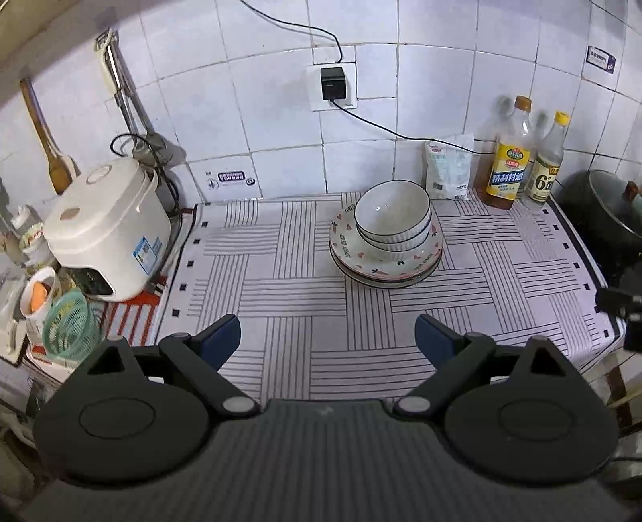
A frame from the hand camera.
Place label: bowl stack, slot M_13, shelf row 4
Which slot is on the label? The label gives slot M_13.
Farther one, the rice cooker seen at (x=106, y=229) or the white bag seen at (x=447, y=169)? the white bag
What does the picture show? It shows a kitchen counter with stacked dishes, a rice cooker and bottles against a tiled wall, seen from above a black gripper.
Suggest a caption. Stacked bowls and plates on a patterned kitchen counter.
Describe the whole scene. A kitchen counter covered with a grey and white patterned mat holds a stack of bowls and plates, with a white rice cooker on the left and two bottles and a white bag near the back on the right. Behind it is a white tiled wall with a socket and a black plug. Two dark gripper fingers reach in from the bottom of the view.
